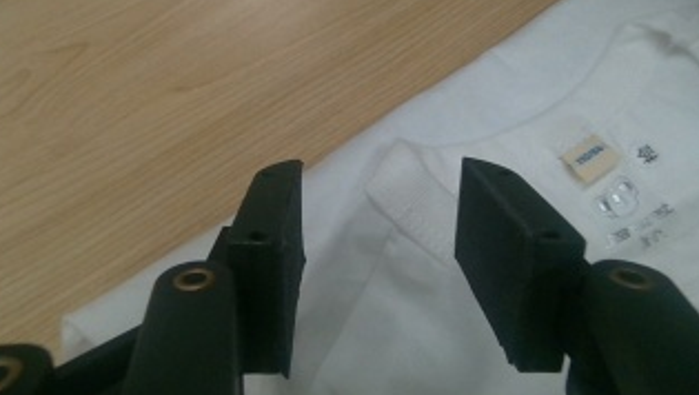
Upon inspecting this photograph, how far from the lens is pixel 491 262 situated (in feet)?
0.291

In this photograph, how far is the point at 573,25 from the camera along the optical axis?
7.11 inches

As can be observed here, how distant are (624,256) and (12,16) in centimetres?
26.2

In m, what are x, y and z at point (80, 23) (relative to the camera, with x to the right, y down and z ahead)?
(-0.119, -0.077, 0.202)

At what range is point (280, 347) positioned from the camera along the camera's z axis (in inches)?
3.09

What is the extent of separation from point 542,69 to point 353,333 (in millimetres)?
115

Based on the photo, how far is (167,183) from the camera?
164 millimetres

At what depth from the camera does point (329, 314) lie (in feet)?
0.427

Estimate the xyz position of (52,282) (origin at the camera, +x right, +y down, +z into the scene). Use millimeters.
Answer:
(-93, 27, 148)

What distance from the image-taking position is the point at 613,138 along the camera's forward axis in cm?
16.3

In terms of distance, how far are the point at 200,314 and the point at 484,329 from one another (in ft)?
0.265

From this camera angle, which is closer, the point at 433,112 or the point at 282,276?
the point at 282,276

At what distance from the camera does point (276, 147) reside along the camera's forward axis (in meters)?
0.170

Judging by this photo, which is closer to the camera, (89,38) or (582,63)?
(582,63)

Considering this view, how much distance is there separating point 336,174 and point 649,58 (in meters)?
0.122

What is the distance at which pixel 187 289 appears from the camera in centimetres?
6.7

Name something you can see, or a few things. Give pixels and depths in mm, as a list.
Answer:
- neck label (586,158): 160 mm
